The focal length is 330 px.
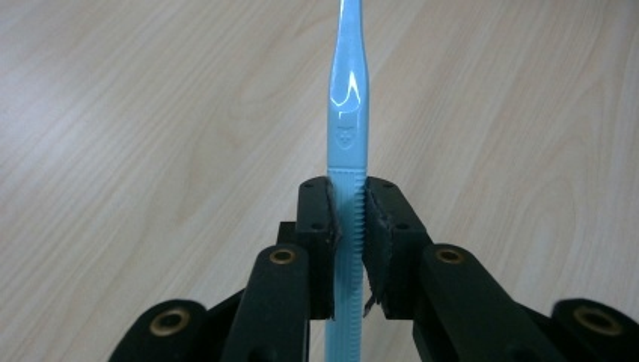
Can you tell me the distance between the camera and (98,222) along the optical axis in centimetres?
18.8

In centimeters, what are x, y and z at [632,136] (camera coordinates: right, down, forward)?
(18.1, -2.5, 18.7)

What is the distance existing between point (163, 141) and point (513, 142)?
0.213 meters

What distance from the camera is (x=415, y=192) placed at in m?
0.181

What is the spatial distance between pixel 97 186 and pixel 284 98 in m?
0.126

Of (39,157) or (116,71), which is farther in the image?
(116,71)

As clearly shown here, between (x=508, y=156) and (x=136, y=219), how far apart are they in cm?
21.7

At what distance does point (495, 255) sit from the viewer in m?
0.167

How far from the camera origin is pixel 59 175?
20.1 centimetres

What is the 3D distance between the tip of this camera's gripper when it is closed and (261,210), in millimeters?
83

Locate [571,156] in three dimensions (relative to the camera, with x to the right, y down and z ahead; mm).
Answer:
(145, -14, 185)

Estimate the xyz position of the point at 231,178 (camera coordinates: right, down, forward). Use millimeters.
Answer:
(-51, -1, 192)

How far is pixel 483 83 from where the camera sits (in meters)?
0.206

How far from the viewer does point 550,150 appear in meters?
0.187

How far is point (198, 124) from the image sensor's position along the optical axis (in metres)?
0.209

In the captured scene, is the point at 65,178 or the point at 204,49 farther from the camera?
the point at 204,49

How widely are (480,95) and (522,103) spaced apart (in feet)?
0.083

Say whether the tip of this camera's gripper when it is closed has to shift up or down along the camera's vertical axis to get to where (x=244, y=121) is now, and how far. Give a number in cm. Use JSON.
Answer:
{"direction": "up", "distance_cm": 4.4}

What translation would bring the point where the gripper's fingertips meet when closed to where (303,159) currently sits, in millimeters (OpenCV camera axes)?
(-19, -19, 81)

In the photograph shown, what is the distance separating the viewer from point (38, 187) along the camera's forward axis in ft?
0.654

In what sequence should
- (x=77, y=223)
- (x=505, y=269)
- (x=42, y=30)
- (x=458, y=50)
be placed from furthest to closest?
(x=42, y=30) → (x=458, y=50) → (x=77, y=223) → (x=505, y=269)

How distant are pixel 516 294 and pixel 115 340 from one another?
0.201 m

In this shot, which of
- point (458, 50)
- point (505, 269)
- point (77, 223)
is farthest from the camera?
point (458, 50)

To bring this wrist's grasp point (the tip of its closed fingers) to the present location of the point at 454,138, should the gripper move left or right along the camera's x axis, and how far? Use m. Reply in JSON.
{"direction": "right", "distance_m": 0.070}

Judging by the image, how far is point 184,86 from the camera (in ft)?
0.728

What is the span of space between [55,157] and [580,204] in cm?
31.2

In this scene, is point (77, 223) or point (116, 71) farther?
point (116, 71)
